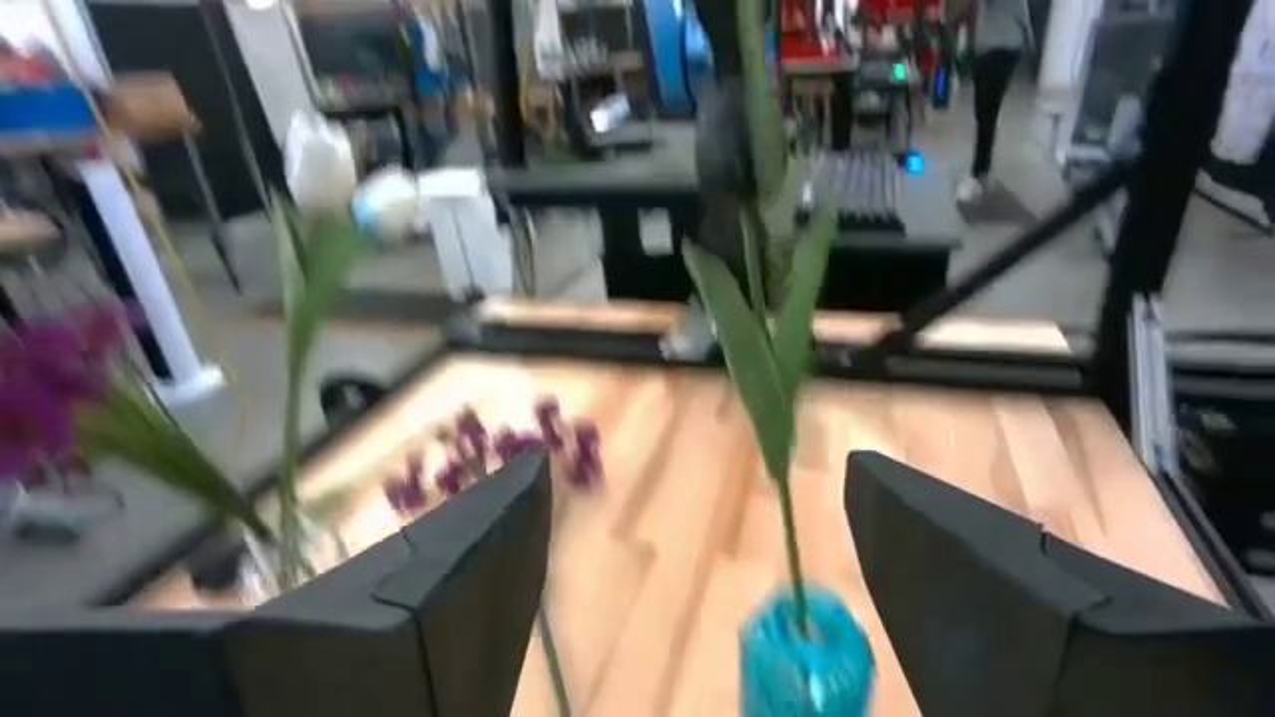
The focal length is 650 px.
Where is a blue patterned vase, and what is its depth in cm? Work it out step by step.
Pixel: (807, 674)
Edges: (742, 651), (869, 651)
Apparent size = 869 - 742 = 127 px
True size ≈ 5.0 cm
Distance = focal length · true size / apparent size = 650 · 5.0 / 127 = 25.6 cm
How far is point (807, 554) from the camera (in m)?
0.466
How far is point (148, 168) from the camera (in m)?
3.561
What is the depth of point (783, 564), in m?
0.460
